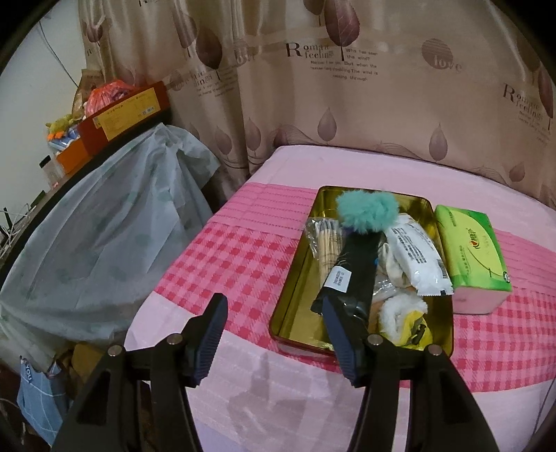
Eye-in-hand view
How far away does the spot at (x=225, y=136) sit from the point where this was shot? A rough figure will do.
about 55 cm

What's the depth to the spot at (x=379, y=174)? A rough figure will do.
about 41 cm

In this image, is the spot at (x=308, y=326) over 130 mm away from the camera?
yes

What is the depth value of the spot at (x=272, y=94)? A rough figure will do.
about 48 cm

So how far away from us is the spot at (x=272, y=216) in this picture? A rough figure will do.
about 36 cm

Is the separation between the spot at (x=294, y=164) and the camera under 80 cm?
yes

